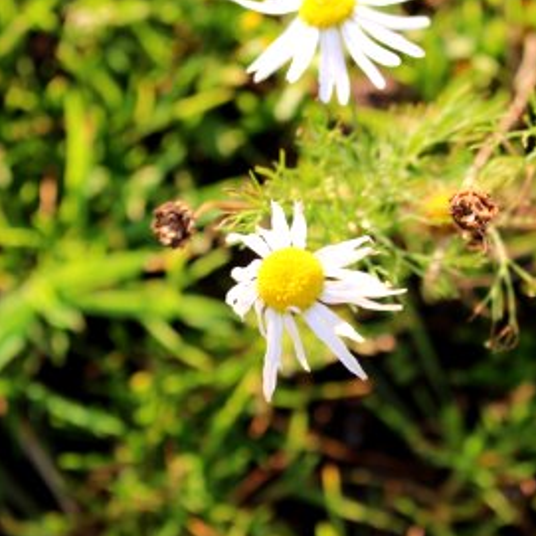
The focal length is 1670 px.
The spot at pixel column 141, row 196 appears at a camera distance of 315 mm.
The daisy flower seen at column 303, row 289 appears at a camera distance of 212 mm.
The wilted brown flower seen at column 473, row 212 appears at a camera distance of 207 mm.
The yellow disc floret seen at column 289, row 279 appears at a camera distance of 211 mm.
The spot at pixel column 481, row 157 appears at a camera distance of 241 mm.
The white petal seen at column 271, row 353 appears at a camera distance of 213 mm.
